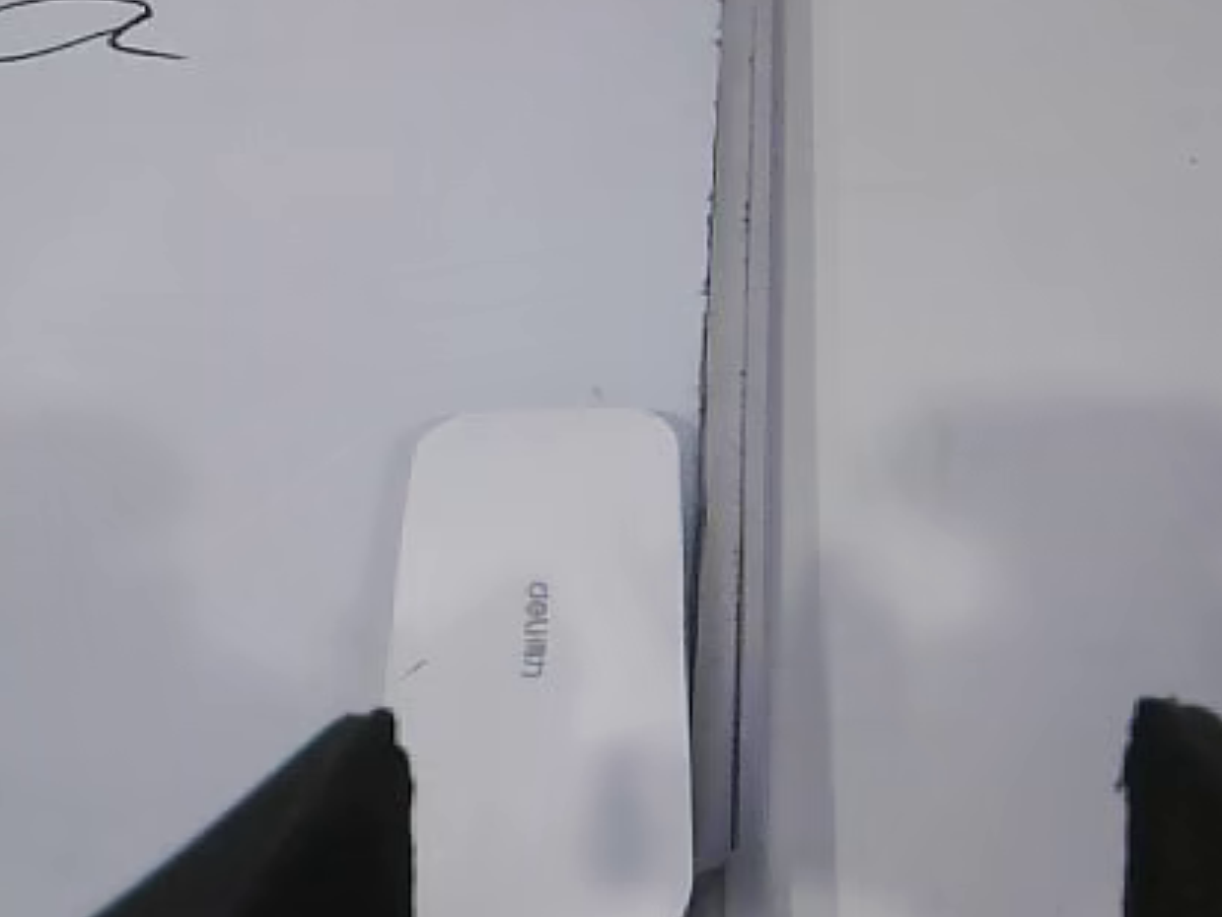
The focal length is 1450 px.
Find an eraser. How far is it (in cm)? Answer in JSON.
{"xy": [551, 690], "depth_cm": 29.1}
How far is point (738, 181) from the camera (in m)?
0.431
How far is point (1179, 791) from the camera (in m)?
0.108
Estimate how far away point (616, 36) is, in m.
0.470
